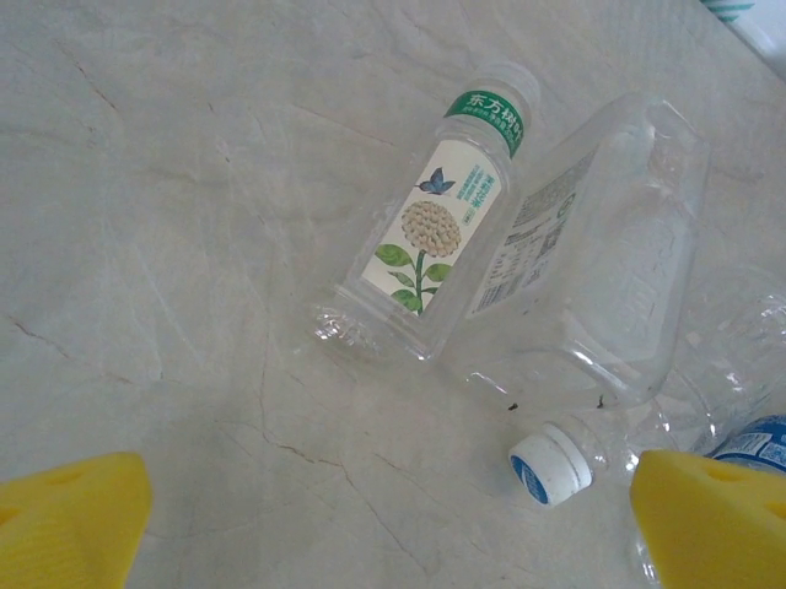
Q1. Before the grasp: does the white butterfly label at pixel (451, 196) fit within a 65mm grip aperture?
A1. yes

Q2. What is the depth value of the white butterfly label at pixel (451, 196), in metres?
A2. approx. 0.187m

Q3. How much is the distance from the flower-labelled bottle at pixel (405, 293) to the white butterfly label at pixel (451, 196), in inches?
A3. approx. 1.8in

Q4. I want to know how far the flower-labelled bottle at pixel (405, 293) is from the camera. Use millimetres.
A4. approx. 171mm

